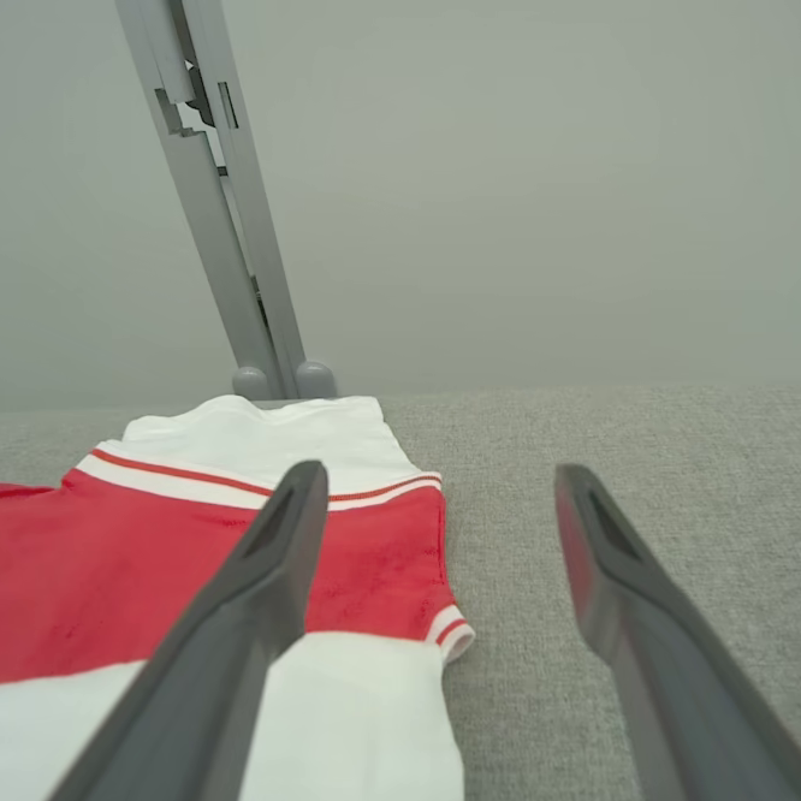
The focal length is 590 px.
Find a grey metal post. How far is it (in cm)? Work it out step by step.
Pixel: (215, 181)
Opposite edges: (184, 210), (262, 187)
Size in pixels = √((262 − 184)² + (210 − 187)²) = 81 px
Actual size ≈ 7.8 cm
Depth = focal length × actual size / size in pixels = 590 × 7.8 / 81 = 56.8 cm
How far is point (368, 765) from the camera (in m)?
0.133
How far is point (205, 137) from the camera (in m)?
0.515
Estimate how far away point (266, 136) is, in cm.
51.2
